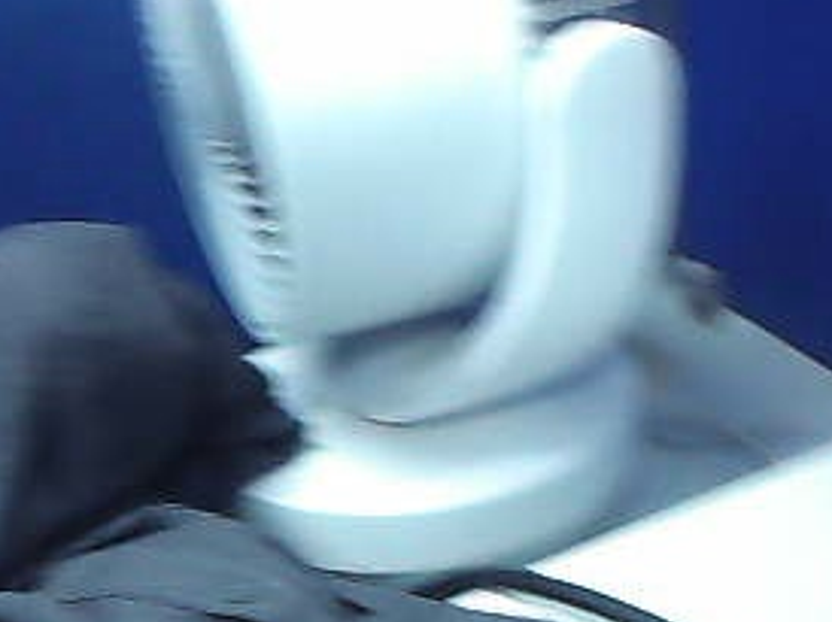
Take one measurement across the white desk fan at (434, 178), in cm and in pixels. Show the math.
Physical size ≈ 20.6 cm
Endpoints: (198, 228), (680, 127)
Apparent size = √((680 − 198)² + (228 − 127)²) = 492 px
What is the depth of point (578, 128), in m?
0.485
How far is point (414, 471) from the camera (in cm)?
58.0
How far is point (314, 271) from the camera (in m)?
0.505
